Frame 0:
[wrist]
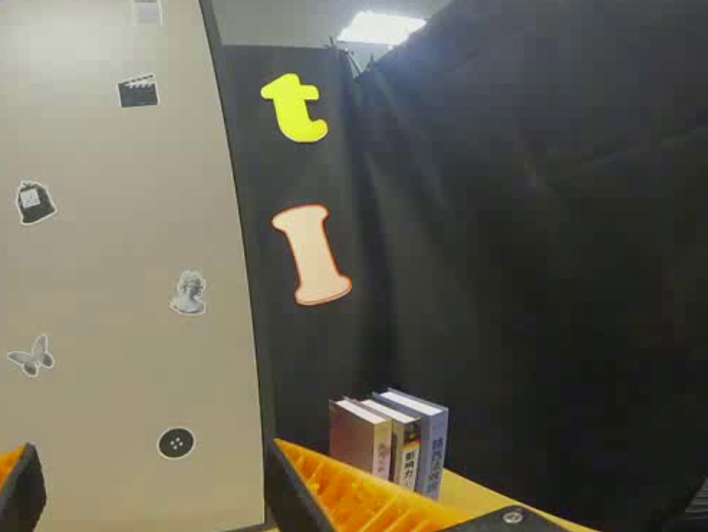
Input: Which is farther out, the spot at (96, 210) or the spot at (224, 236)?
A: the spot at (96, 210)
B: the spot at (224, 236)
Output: B
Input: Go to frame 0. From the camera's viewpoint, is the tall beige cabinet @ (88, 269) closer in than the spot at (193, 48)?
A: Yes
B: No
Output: A
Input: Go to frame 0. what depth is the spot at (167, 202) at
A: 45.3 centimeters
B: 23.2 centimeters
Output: A
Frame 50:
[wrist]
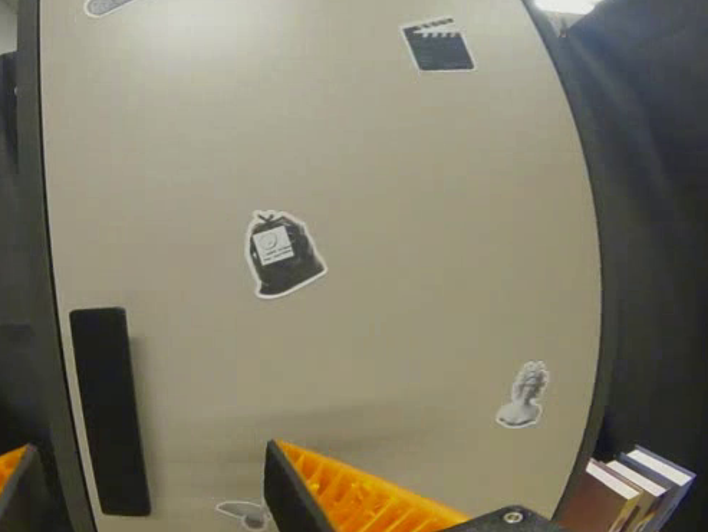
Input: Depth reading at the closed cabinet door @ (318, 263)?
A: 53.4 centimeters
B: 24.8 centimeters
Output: B
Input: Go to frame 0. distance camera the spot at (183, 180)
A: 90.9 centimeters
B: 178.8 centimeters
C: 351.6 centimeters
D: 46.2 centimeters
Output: D
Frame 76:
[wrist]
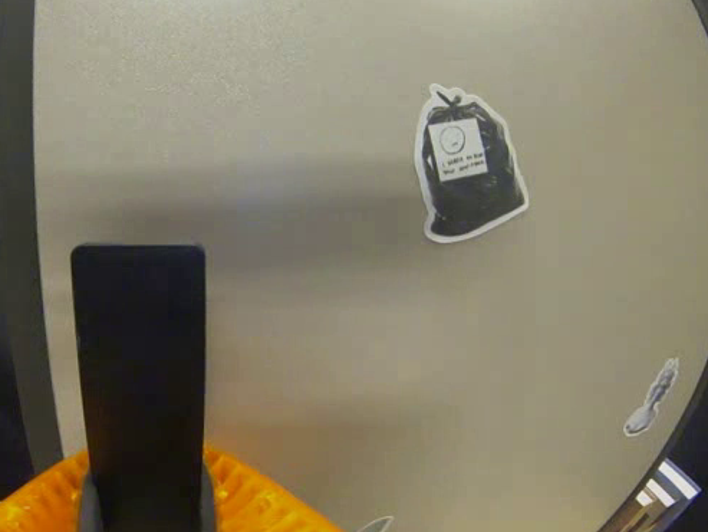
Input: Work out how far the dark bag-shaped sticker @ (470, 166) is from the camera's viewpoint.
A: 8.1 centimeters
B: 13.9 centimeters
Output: B
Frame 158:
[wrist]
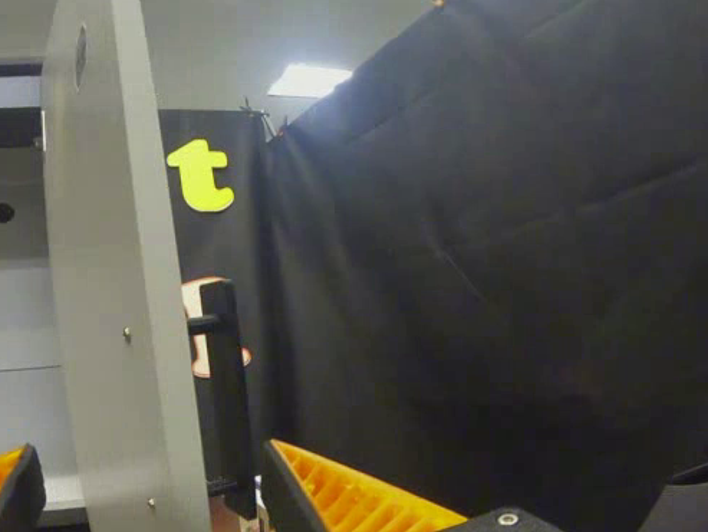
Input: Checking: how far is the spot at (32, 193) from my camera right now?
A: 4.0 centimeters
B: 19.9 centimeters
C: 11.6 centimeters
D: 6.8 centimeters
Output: B
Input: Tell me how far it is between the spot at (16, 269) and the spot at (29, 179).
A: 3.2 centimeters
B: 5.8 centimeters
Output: B
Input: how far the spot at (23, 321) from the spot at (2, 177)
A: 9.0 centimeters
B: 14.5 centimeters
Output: A
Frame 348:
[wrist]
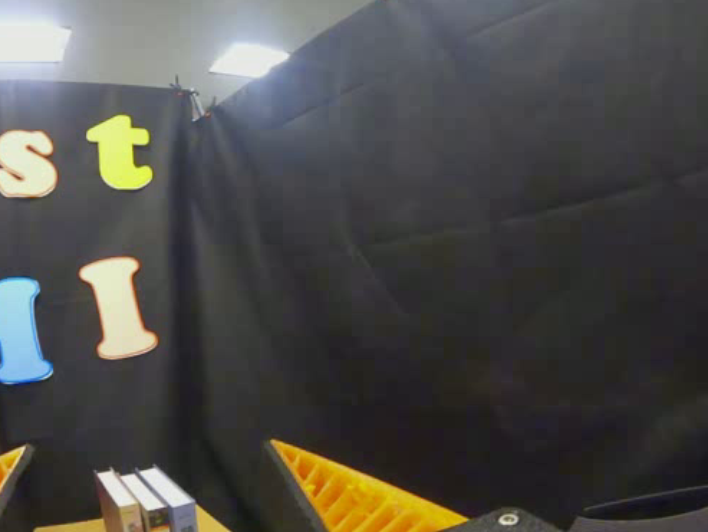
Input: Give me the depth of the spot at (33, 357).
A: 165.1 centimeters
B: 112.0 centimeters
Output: B
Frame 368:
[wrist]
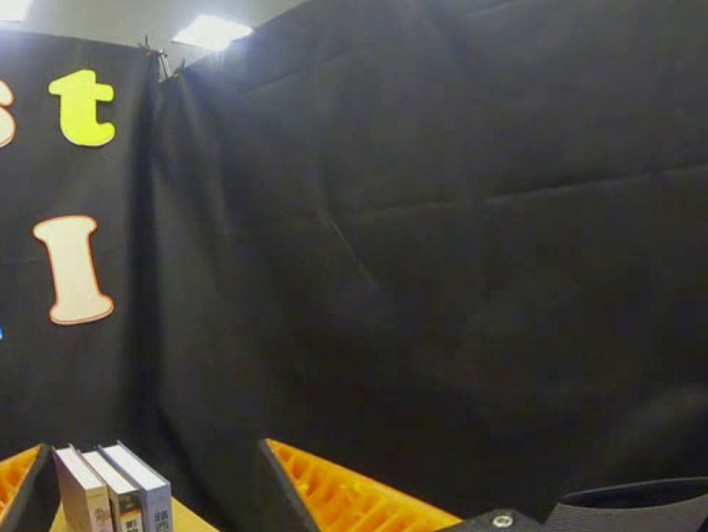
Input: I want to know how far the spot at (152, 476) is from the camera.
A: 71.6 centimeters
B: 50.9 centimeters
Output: B
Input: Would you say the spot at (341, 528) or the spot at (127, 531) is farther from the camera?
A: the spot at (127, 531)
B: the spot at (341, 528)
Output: A
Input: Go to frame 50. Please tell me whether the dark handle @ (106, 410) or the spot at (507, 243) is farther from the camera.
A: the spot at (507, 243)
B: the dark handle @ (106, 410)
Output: A
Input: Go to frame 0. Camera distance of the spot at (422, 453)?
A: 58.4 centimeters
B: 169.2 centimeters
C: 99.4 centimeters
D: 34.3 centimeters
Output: A
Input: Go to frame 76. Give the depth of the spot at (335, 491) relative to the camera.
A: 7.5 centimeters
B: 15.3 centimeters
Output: B
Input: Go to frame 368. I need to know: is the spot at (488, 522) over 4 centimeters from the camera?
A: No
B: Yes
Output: B
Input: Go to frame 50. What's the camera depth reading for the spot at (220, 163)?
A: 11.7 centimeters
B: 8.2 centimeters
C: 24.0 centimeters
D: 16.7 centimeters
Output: C
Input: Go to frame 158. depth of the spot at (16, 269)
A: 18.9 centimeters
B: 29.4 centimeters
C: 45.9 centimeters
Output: A
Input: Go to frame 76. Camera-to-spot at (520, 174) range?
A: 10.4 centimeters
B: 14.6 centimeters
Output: B
